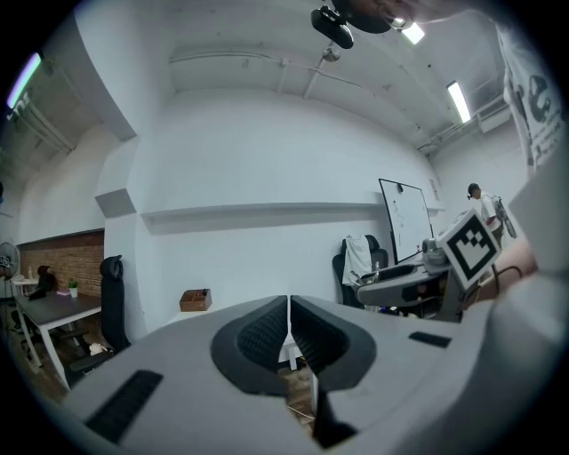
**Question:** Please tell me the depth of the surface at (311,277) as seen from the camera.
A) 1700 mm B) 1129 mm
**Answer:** B)

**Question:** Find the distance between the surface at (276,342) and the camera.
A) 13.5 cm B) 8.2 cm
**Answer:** B)

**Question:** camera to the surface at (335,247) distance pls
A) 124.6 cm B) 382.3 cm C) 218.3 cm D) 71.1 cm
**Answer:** A)

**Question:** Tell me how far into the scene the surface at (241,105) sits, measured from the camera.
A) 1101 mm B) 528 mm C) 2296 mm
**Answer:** A)

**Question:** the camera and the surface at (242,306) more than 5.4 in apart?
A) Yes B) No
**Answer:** B)

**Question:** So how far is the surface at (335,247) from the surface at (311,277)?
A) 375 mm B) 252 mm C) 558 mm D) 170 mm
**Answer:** A)

